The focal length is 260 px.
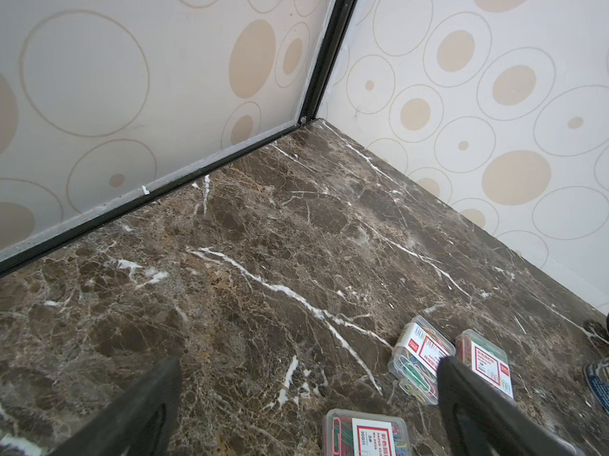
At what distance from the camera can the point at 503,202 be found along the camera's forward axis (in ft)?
1.701

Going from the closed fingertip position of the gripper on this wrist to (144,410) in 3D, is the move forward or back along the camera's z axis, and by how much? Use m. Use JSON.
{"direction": "back", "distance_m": 0.021}

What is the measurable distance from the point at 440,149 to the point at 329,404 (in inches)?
19.77

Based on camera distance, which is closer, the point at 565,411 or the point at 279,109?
the point at 565,411

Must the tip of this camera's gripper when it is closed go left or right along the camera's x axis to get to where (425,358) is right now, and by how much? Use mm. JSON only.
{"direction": "right", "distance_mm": 121}

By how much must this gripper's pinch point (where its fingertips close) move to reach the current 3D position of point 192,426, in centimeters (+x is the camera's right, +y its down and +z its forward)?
(-8.2, 8.5, 9.0)

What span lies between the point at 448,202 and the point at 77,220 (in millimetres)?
647

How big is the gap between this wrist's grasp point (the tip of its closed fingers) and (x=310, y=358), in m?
0.162

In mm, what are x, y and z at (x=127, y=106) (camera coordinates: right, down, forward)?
(-189, -122, 275)

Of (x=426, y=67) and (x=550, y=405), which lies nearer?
(x=550, y=405)

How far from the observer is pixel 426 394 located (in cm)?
24.4

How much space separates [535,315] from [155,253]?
0.549 meters

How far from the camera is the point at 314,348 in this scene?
25.1cm

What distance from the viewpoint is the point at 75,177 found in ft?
0.894

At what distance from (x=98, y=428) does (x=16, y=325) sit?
0.202m

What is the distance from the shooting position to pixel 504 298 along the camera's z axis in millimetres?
404

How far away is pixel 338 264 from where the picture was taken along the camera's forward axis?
0.328 metres

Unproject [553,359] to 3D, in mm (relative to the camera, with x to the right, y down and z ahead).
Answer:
(351, 174, 355)

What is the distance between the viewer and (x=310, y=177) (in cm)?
42.6

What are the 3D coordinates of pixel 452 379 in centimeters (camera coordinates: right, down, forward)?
(5.0, 4.7, 8.5)

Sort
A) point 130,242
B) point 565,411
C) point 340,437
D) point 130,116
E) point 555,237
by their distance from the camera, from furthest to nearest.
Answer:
point 555,237
point 565,411
point 130,116
point 130,242
point 340,437

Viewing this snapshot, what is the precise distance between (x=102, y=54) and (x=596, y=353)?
743 mm

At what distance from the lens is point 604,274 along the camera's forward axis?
0.490m

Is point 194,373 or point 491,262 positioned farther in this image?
point 491,262

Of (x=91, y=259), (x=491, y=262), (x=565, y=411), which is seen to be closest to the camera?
(x=91, y=259)

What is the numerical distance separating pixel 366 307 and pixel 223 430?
0.181 m

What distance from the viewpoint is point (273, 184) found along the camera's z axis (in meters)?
0.385
